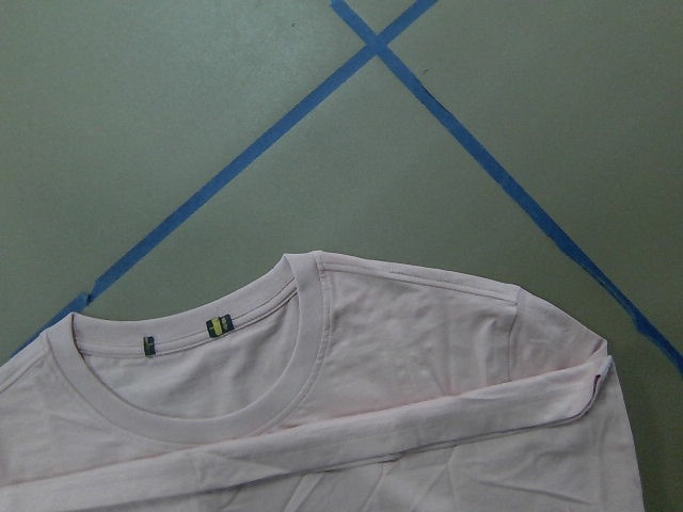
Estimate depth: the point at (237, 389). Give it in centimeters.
32.5 cm
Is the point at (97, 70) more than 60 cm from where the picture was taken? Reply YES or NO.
NO
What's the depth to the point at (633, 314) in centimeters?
31.4 cm
